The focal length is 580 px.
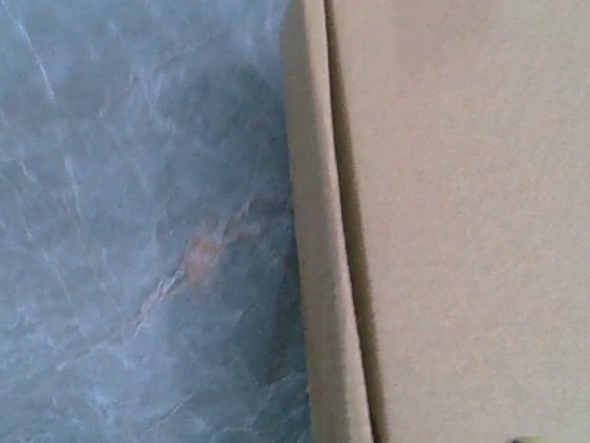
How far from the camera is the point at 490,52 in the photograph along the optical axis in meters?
0.17

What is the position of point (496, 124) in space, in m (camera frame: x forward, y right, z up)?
(0.167, 0.054, 0.026)

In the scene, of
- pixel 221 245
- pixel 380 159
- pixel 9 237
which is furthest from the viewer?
pixel 221 245

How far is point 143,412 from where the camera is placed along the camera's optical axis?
0.470ft

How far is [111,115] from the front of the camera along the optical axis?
160 mm

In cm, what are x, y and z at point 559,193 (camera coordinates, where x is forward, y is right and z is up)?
(16.7, 7.1, 0.7)

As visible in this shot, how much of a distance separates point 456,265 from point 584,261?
0.04 meters

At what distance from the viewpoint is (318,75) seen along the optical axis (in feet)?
0.51

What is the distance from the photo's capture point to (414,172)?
6.11 inches

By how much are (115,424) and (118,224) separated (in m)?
0.05

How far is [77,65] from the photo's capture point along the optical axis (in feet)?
0.51

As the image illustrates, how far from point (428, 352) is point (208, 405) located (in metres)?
0.06

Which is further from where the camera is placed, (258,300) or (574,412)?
(258,300)

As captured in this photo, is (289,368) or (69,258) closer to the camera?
(69,258)

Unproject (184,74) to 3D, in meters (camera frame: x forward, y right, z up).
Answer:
(0.182, -0.035, 0.046)

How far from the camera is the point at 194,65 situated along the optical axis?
0.610 ft

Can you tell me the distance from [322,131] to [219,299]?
2.23 inches

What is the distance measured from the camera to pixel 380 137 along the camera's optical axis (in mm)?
155

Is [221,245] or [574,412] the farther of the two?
[221,245]

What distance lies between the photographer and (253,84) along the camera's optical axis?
202 millimetres

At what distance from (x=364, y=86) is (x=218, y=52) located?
60 millimetres

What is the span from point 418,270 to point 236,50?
0.10m

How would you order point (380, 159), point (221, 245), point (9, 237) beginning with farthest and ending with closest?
point (221, 245), point (380, 159), point (9, 237)
